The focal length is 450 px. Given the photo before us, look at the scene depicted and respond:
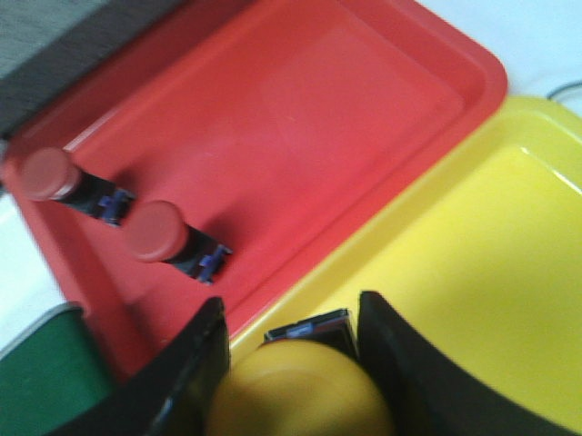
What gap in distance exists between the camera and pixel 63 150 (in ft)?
0.99

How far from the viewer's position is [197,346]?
0.285 ft

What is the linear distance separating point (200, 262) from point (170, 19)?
20.7 cm

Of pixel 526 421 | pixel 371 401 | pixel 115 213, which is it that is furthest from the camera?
pixel 115 213

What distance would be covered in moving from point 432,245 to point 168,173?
21.2 centimetres

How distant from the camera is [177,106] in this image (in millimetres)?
389

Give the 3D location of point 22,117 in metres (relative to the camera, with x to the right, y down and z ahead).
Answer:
(-0.206, -0.070, 0.350)

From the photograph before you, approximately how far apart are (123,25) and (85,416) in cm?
33.6

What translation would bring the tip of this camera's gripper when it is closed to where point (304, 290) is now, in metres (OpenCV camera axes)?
(0.007, 0.020, 0.162)

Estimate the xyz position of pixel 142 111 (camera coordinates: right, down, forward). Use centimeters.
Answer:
(-12.8, -8.5, 39.5)

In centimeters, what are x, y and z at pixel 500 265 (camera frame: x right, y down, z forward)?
(13.2, 3.6, 28.1)

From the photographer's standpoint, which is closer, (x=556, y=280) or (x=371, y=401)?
(x=371, y=401)

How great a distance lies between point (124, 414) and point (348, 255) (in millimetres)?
226

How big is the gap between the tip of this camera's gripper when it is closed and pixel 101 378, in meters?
0.18

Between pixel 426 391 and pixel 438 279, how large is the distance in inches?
9.04

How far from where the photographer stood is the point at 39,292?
1.176 feet

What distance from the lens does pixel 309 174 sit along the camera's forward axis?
1.100 feet

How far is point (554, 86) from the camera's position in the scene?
1.020 ft

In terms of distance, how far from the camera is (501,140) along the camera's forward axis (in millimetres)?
302

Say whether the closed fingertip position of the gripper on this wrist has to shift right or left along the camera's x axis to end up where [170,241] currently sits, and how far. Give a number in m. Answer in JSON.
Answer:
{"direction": "left", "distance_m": 0.071}

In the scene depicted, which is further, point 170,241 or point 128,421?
point 170,241

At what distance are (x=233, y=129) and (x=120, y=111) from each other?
0.11 metres

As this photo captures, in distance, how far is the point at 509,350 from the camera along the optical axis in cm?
26.3

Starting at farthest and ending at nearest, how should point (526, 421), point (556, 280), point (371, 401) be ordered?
point (556, 280) > point (371, 401) > point (526, 421)

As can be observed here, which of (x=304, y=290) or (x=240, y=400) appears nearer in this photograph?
(x=240, y=400)

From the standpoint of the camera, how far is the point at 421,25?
32.5 cm

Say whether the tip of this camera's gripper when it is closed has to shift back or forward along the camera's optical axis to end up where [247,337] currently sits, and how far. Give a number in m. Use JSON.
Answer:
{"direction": "forward", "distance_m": 0.158}
